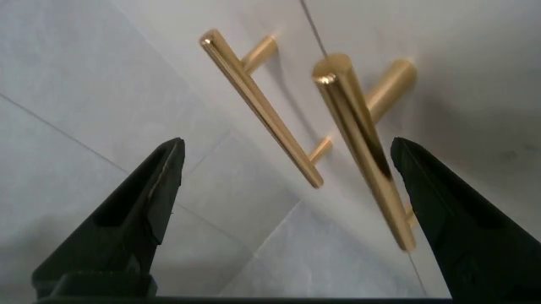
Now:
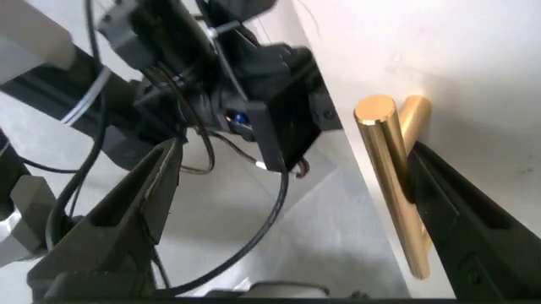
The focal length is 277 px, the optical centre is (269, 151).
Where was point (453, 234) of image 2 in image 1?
on the gripper
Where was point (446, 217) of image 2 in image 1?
on the gripper
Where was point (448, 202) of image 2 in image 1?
on the gripper
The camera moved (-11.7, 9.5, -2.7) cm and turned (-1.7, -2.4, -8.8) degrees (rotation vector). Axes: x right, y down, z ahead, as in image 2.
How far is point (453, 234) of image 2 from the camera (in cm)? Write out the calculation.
In image 1: it moves with the camera, so can't triangulate
Depth by eye ≈ 9.2 cm
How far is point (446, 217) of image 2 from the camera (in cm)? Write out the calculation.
In image 1: it moves with the camera, so can't triangulate
Depth by eye ≈ 9.5 cm
